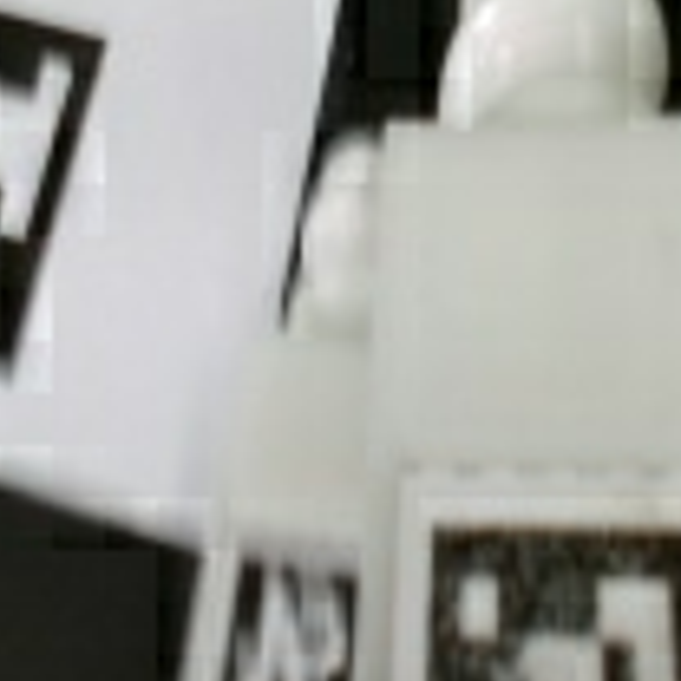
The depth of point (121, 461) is 7.9 in.
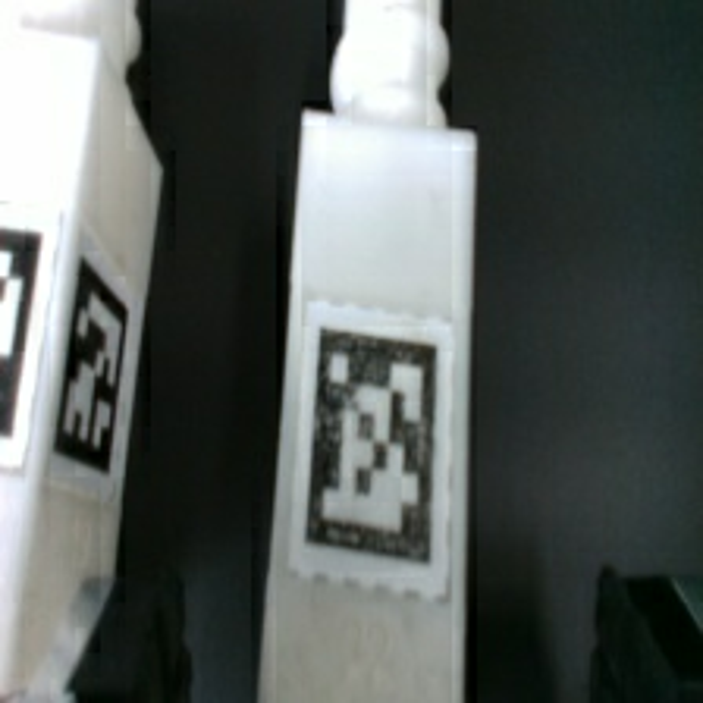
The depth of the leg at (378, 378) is 3.2 in.
